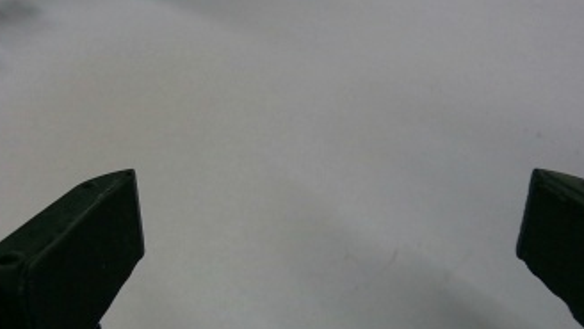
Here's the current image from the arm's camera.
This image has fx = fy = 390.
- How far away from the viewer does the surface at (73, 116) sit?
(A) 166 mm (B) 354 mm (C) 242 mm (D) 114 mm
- C
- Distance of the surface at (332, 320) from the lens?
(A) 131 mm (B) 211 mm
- A
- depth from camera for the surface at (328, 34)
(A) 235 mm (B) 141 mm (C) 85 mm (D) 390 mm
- A
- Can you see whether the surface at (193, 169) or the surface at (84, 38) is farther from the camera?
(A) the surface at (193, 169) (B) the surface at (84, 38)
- B
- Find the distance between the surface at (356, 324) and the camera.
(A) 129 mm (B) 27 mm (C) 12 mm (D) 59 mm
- A
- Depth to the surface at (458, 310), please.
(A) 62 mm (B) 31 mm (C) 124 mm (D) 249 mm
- C
